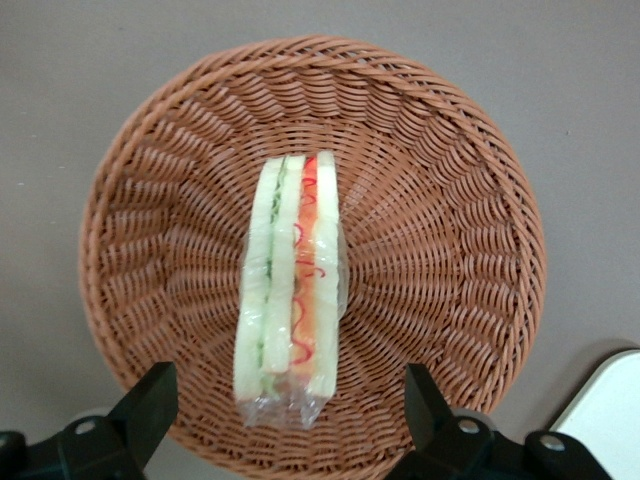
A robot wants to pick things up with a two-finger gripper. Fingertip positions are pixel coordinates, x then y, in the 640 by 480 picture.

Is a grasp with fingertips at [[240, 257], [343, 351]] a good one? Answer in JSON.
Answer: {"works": false, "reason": "finger_hits_object"}

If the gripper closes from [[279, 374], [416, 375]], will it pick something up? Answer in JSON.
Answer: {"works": false, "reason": "finger_hits_object"}

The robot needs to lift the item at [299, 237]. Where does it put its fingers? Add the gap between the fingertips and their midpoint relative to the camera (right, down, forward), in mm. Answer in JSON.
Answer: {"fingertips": [[224, 307], [363, 302]], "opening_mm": 72, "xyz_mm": [-15, 31, 199]}

